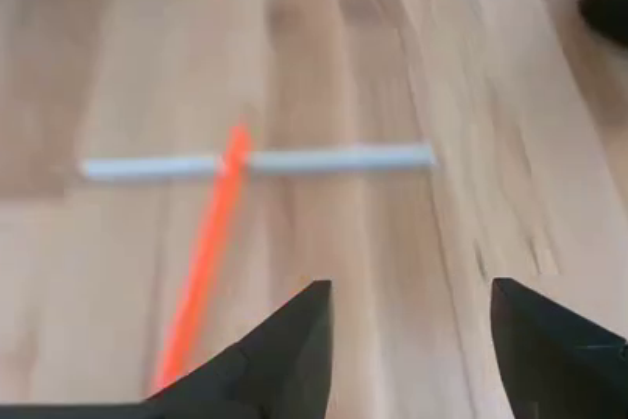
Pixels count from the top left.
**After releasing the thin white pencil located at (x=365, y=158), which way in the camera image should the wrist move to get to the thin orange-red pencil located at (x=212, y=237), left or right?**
Left.

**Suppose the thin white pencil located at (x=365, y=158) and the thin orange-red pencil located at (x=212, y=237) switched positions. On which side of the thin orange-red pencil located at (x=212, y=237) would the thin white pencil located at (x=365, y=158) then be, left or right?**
Left.

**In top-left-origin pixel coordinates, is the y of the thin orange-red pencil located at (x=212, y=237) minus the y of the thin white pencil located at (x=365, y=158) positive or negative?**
Positive.

